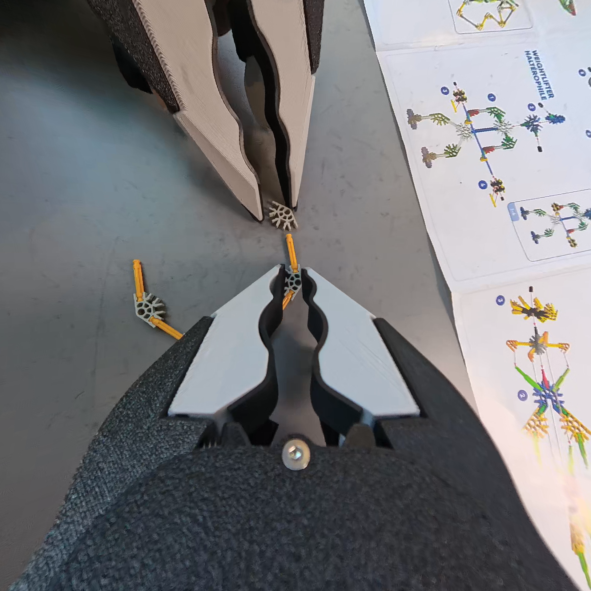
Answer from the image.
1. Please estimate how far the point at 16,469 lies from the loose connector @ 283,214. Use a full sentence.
The segment joining the point at 16,469 and the loose connector @ 283,214 has a length of 0.198 metres.
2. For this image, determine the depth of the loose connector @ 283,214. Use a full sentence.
The camera sees the loose connector @ 283,214 at a depth of 0.158 metres.
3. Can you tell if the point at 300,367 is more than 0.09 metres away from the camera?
yes
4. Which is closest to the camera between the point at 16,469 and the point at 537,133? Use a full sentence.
The nearer to the camera, of the point at 16,469 and the point at 537,133, is the point at 16,469.
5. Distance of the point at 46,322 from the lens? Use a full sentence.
The distance from the camera to the point at 46,322 is 0.139 metres.
